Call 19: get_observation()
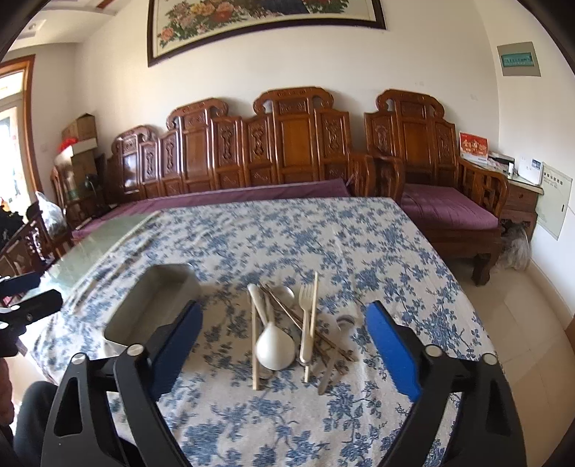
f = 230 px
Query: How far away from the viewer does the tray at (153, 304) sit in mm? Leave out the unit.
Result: 381
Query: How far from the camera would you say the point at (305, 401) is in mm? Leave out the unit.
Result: 217
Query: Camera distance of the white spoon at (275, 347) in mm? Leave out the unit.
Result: 272
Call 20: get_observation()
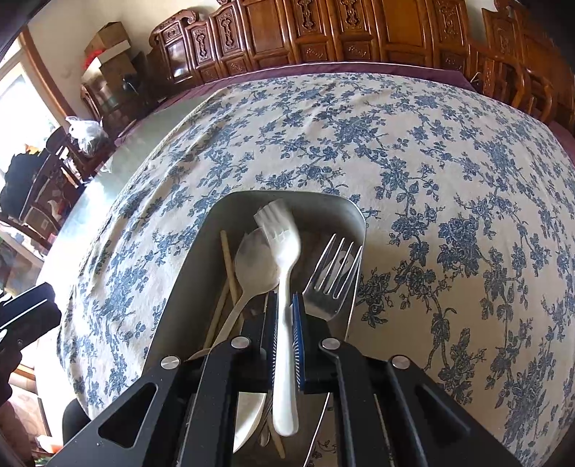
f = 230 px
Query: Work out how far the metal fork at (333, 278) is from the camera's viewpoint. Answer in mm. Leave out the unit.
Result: 143
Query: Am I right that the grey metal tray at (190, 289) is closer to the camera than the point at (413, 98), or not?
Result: yep
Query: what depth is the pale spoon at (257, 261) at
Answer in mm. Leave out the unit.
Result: 170
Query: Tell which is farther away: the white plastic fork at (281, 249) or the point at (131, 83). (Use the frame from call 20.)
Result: point at (131, 83)
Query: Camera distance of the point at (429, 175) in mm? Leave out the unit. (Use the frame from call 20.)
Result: 212
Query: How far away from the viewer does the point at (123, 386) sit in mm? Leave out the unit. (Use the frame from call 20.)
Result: 154
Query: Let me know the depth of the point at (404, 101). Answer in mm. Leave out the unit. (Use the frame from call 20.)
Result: 312
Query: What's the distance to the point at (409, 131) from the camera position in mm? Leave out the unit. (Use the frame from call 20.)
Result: 261
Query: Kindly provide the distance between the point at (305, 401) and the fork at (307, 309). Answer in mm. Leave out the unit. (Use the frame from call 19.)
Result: 160
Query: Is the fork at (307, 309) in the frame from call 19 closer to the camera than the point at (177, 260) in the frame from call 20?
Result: nope
